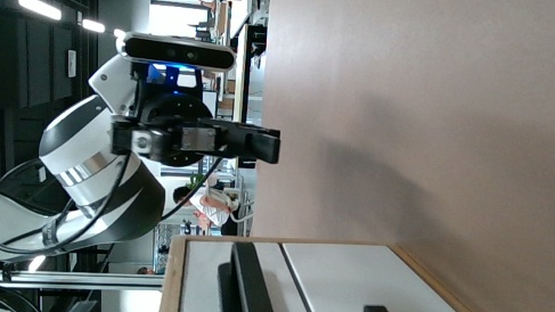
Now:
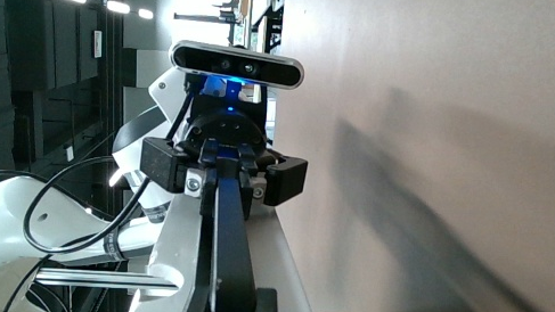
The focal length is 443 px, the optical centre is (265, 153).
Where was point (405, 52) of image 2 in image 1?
out of view
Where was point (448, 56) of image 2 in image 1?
out of view
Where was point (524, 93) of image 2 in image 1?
out of view
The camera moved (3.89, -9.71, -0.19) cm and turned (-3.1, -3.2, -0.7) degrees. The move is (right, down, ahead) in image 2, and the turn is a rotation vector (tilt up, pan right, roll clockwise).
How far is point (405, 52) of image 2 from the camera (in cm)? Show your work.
Same point in image 1: out of view, so can't triangulate
Depth by eye ≈ 39.6 cm
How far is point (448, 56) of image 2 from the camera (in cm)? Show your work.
Same point in image 1: out of view, so can't triangulate
Depth by eye ≈ 31.7 cm
